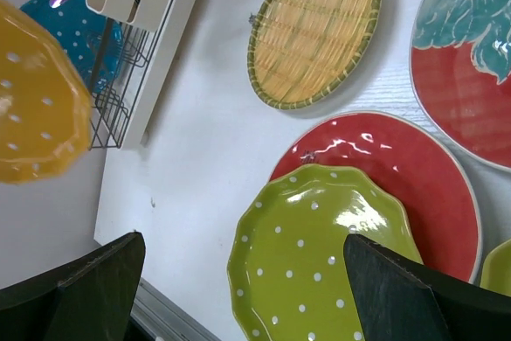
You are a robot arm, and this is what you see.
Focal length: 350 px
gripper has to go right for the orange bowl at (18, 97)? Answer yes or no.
no

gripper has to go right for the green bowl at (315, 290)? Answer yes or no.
yes

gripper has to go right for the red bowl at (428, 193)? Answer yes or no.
yes

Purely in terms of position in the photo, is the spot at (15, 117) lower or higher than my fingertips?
higher

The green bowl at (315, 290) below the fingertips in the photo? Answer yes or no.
yes

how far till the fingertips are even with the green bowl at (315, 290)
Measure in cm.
5.5 cm

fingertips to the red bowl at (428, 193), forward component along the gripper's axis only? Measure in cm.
9.1 cm

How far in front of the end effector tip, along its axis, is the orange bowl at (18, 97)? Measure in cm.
15.3 cm

